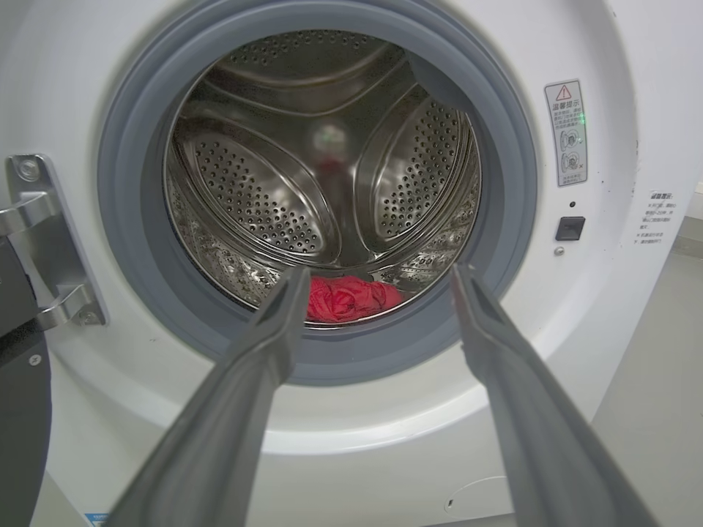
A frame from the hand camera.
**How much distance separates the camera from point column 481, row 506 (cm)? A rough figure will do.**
49 cm.

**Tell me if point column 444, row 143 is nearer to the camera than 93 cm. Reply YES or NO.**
YES.

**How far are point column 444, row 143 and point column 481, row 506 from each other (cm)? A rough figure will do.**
58 cm.

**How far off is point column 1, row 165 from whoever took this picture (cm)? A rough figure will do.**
26 cm.

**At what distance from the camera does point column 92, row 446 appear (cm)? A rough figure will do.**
37 cm.

